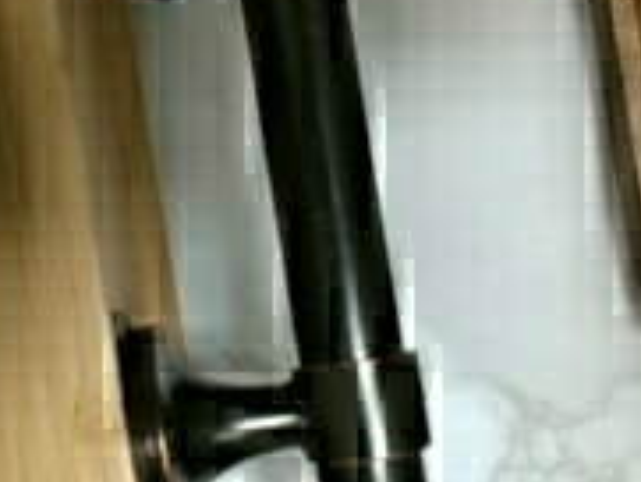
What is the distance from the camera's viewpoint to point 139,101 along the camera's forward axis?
282 mm

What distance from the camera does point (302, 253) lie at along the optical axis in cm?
21.4

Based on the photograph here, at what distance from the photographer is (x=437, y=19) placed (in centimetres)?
30.7

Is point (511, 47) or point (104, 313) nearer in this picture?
point (104, 313)

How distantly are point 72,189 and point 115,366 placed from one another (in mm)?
29

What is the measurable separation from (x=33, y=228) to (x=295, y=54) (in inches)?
2.73

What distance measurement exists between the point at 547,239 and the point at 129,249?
0.417ft

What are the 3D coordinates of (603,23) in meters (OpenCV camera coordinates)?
(0.074, -0.057, 0.299)

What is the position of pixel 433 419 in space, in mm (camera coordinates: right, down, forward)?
(31, 49, 301)

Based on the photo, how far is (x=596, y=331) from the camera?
0.30 meters

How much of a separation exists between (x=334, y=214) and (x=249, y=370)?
0.10m

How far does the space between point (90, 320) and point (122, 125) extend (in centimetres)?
8.2

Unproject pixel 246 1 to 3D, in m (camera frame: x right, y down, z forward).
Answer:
(-0.015, -0.048, 0.219)

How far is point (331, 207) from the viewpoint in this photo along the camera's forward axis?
213 millimetres

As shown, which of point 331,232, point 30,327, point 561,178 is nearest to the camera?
point 30,327

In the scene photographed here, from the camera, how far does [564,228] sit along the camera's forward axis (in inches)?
11.98

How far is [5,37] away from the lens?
0.17 metres

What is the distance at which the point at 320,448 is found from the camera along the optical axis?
0.691 feet

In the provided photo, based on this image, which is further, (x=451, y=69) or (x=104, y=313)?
(x=451, y=69)

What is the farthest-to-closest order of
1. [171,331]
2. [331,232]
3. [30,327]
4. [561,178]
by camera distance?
[561,178] → [171,331] → [331,232] → [30,327]

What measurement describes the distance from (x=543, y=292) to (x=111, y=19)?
0.14 metres

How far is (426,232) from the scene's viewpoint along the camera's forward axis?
0.996 feet

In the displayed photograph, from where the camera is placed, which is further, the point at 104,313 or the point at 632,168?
the point at 632,168
